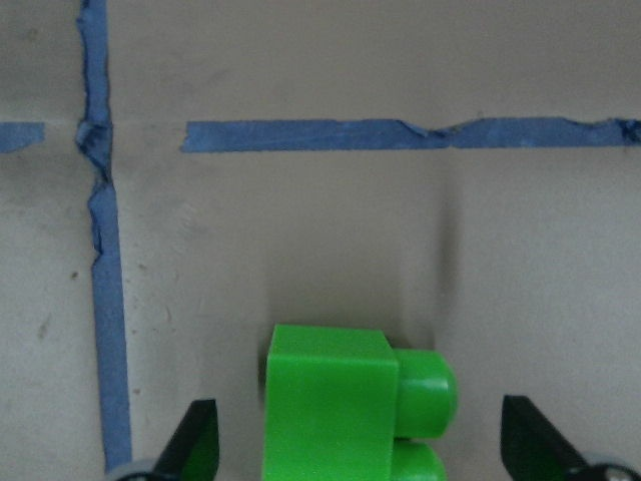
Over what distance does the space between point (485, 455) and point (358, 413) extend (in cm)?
6.9

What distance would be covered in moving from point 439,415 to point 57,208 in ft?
0.461

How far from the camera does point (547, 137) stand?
15.8 centimetres

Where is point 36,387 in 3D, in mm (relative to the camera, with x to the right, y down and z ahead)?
(-101, 52, 163)

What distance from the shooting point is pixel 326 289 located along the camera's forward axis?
162mm

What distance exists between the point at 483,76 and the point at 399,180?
0.044m

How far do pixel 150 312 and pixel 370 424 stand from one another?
0.272 ft

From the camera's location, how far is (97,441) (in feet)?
0.544

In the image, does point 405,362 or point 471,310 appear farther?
point 471,310

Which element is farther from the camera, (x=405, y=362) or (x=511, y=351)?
(x=511, y=351)

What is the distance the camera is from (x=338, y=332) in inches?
6.16

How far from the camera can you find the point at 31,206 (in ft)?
0.512

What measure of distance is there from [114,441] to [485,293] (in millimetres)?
142

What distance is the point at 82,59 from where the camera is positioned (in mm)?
151

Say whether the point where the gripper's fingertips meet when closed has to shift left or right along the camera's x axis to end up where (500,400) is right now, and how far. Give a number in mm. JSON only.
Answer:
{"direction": "right", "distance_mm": 52}

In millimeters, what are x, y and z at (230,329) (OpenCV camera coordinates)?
(-32, 31, 162)

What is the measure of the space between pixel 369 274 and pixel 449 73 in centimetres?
7.2

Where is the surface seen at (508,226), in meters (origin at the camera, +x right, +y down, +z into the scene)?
(0.064, -0.005, 0.161)

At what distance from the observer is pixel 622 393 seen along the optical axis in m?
0.169

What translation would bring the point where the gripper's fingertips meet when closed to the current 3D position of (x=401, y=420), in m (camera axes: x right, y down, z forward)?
(0.012, -0.003, -0.020)

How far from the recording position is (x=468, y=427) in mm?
169

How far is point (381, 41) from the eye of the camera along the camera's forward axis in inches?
6.02

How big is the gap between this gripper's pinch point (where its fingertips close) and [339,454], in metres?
0.028
